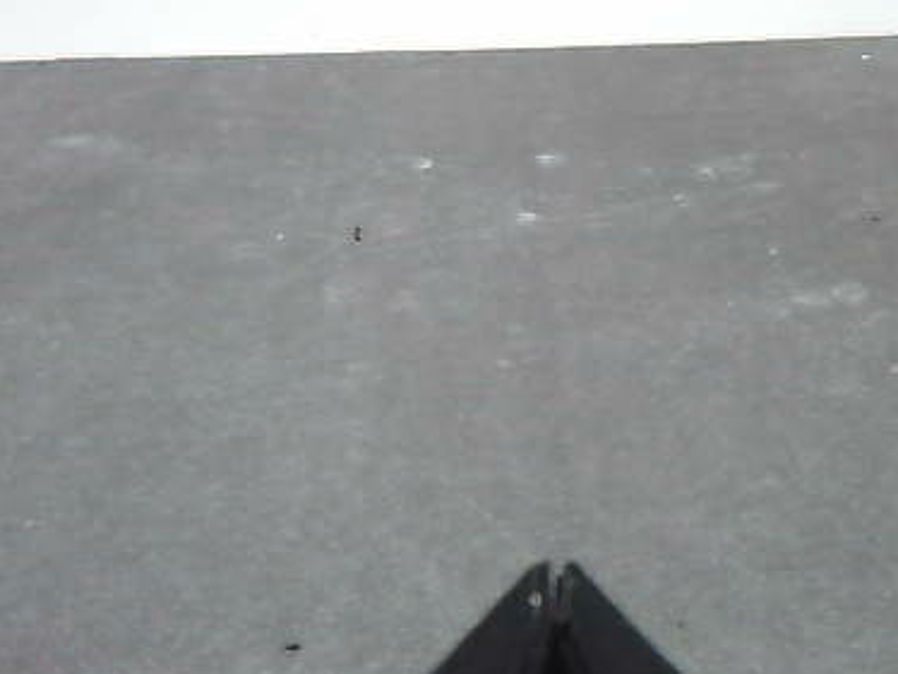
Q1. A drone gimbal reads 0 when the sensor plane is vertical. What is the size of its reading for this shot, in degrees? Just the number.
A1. 31

